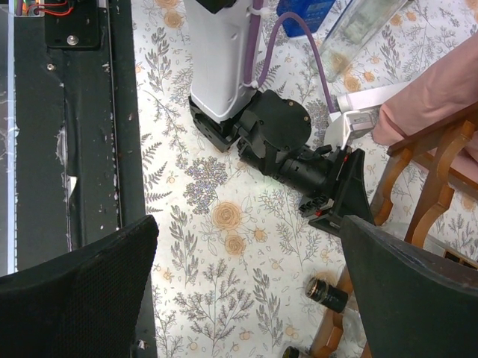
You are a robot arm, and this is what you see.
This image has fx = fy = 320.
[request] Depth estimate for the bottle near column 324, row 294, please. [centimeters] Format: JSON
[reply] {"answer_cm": 41.8}
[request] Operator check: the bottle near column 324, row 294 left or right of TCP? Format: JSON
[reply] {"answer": "right"}
